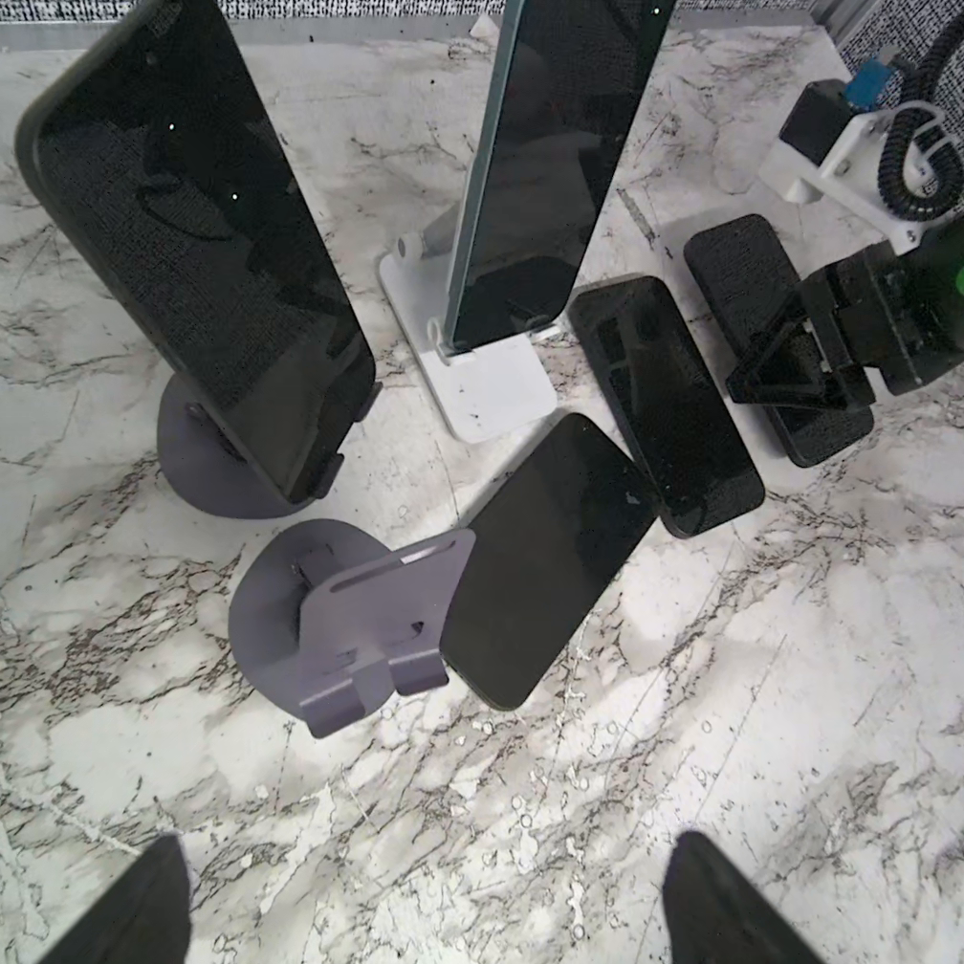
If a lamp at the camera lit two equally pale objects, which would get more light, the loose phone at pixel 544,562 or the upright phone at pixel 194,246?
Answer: the upright phone
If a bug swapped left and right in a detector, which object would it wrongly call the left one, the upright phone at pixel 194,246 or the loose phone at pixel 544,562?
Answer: the loose phone
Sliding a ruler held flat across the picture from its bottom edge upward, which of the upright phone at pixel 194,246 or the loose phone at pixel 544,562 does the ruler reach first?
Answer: the loose phone
